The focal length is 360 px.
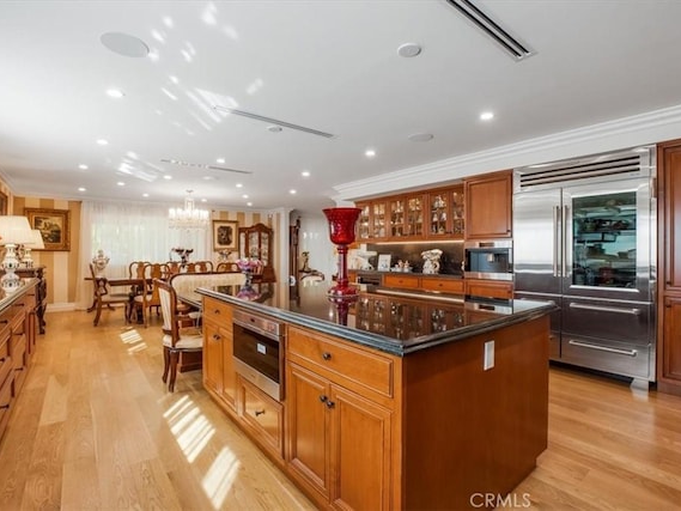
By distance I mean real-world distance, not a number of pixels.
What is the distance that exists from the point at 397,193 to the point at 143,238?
598cm

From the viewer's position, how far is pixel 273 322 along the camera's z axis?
73.9 inches

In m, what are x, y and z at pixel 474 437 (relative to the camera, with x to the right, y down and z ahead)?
(0.55, 0.75, 1.49)

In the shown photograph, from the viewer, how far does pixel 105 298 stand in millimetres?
5974

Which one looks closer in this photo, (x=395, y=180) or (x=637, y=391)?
(x=637, y=391)

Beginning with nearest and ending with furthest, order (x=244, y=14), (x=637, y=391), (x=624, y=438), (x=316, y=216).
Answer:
(x=244, y=14)
(x=624, y=438)
(x=637, y=391)
(x=316, y=216)

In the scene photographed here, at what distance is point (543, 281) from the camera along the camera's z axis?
3839 millimetres

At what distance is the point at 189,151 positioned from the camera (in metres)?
4.33

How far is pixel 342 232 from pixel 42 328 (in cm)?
542

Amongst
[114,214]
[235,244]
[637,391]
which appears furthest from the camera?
[235,244]

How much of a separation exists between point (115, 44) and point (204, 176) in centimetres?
375

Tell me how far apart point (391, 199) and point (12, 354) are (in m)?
4.94

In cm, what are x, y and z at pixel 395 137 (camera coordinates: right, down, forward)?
(58, -124, 380)

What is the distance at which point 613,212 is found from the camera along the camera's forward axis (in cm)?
341

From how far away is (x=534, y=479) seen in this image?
74.8 inches

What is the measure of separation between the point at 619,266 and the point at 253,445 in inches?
139

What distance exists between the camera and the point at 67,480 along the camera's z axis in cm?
188

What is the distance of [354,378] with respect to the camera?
54.4 inches

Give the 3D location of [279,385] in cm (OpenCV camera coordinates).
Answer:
(-31, 66, 183)

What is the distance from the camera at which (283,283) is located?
308cm

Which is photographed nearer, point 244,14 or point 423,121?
point 244,14

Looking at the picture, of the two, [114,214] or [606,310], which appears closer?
[606,310]

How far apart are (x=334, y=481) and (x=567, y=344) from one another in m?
3.18
